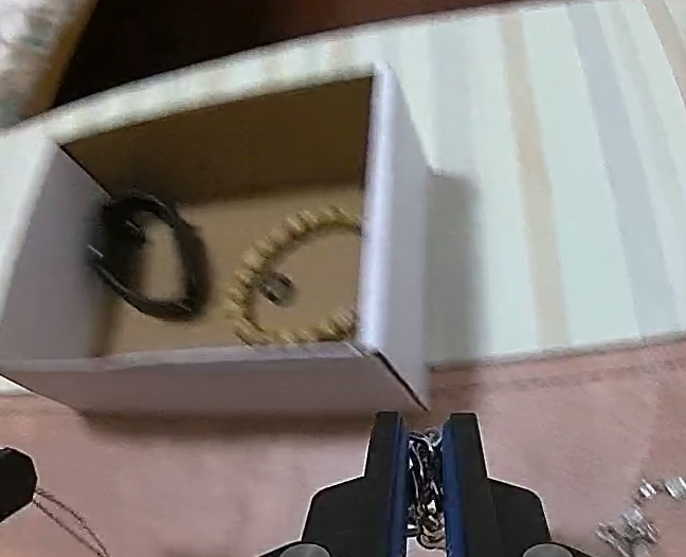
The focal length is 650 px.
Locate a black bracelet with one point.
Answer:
(148, 256)

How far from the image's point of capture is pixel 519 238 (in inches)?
10.51

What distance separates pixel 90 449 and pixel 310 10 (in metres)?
0.969

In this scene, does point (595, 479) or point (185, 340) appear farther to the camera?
point (185, 340)

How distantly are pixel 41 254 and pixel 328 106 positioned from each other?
0.150 metres

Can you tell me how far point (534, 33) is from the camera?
318 mm

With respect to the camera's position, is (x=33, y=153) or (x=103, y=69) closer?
(x=33, y=153)

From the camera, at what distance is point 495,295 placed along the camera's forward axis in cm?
25.9

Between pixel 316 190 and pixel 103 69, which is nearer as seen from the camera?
pixel 316 190

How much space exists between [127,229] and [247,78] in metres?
0.115

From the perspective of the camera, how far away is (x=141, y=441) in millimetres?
283

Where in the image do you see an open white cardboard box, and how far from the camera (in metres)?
(217, 383), 0.229 metres

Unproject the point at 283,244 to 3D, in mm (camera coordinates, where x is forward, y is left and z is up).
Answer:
(299, 28, 15)

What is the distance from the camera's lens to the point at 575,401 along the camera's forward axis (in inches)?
9.01

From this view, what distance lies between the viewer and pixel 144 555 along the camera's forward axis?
256 mm

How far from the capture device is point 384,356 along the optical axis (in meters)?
0.196

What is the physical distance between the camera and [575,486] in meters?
0.215

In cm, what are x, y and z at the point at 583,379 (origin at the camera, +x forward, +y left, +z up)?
(23.1, -9.0, -3.9)

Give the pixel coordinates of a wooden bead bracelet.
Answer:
[286,282]

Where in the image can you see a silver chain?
(423, 488)

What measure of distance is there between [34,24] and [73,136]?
1.196 ft
